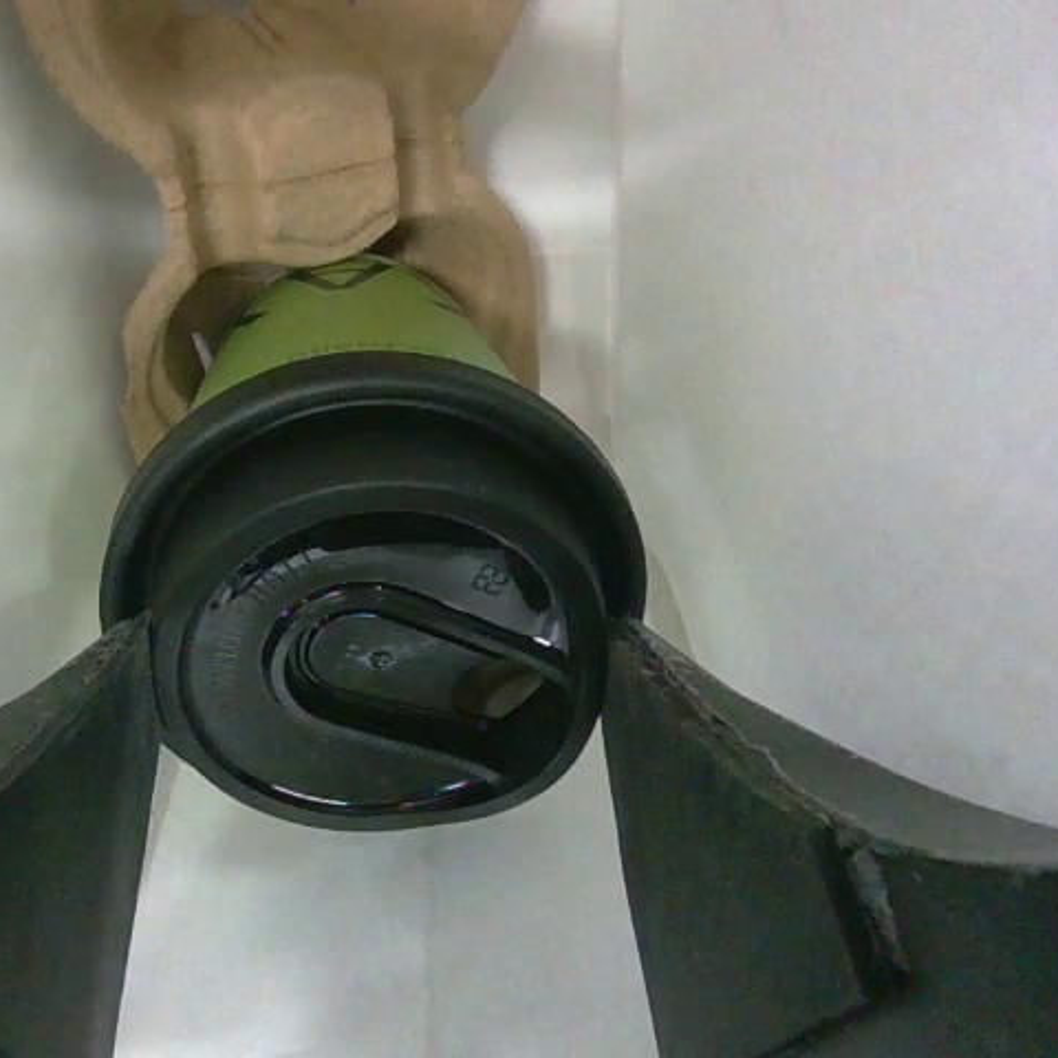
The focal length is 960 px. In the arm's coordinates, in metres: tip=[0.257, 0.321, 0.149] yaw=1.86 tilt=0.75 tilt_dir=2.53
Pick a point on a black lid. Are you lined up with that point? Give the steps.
Black lid: at (375, 552)
Where the gripper would land if lowered vertically: (384, 639)
Error right in the image ≈ -0.007 m
Error up in the image ≈ 0.021 m
Image right, in the arm's axes = (cos(yaw), sin(yaw)) = (cos(1.86), sin(1.86)) = (-0.285, 0.958)
Image up, in the arm's axes = (-sin(yaw), cos(yaw)) = (-0.958, -0.285)
Move = error right × image right + error up × image up = -0.007 × (-0.285, 0.958) + 0.021 × (-0.958, -0.285) = (-0.018, -0.013) m
Goal = tip + move = (0.257, 0.321) + (-0.018, -0.013) = (0.239, 0.308) m
Length of the move = √((-0.018)² + (-0.013)²) = 0.022 m
Lined up (within 0.02 m)? 0.022 ≥ 0.02, so no
